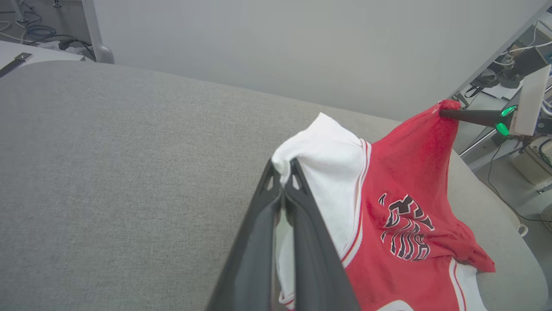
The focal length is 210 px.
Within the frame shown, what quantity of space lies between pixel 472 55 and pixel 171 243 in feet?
3.22

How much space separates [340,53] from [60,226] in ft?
2.37

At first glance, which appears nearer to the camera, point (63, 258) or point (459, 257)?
point (63, 258)

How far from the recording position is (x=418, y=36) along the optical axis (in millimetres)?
619

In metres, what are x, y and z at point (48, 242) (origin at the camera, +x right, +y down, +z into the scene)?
(-0.224, 0.094, 0.194)

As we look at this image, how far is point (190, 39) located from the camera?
599mm

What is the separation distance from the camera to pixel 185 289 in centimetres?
21.2

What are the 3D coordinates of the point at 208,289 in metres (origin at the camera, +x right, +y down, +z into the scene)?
(-0.070, 0.149, 0.217)

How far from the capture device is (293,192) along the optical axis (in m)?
0.08

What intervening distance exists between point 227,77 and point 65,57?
1.642 feet

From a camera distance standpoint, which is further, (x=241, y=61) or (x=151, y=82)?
(x=241, y=61)

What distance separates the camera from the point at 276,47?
629mm

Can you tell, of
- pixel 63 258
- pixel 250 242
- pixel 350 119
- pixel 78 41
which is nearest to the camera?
pixel 250 242

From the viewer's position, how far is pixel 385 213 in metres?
0.29

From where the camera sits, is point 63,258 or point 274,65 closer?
point 63,258

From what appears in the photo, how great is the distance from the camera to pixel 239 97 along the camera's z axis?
0.45 meters

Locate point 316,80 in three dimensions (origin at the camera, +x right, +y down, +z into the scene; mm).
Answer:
(142, -231, 719)

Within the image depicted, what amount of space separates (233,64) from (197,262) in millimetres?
586

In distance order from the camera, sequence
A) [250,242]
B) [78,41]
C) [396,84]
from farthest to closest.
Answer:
1. [78,41]
2. [396,84]
3. [250,242]

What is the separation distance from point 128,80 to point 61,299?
0.34 metres

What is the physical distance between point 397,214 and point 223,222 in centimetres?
24.8

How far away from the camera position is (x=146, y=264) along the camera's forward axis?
212mm

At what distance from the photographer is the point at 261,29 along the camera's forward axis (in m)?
0.59
